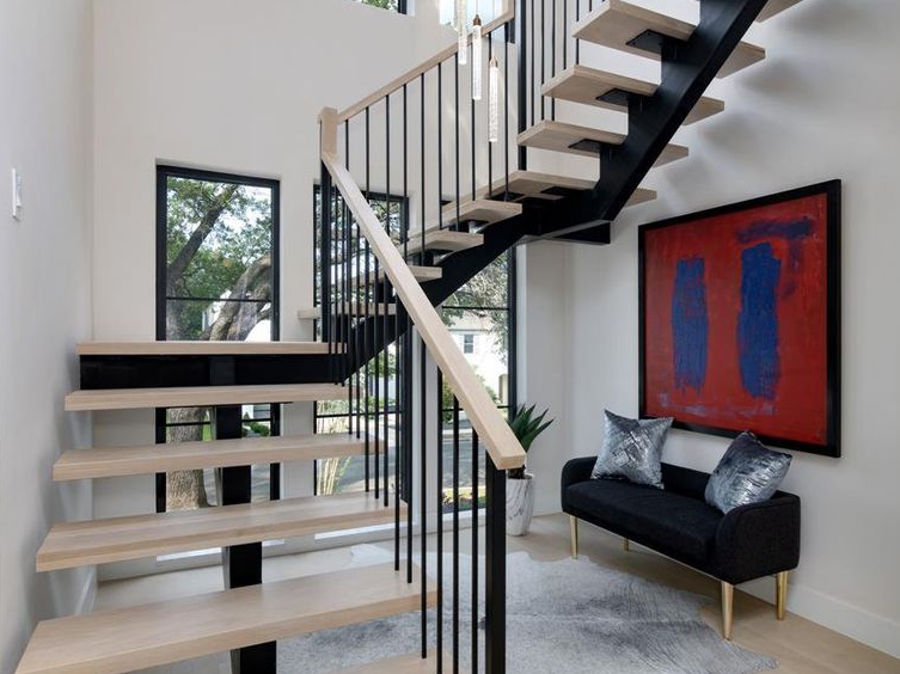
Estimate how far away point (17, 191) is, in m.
1.607
